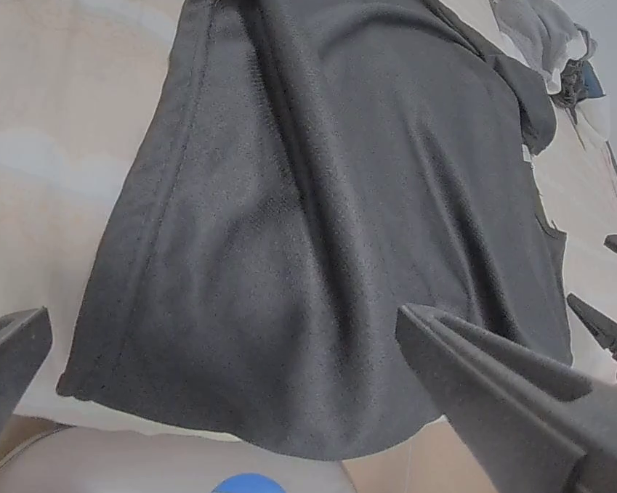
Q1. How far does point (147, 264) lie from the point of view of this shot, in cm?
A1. 11.2 centimeters.

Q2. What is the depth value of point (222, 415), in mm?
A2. 124 millimeters.

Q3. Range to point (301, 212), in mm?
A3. 158 millimeters.

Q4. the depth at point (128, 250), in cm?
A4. 10.8 centimeters.

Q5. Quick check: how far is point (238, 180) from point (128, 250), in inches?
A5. 2.0 inches.

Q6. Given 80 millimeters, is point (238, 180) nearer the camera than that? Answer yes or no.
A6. No.

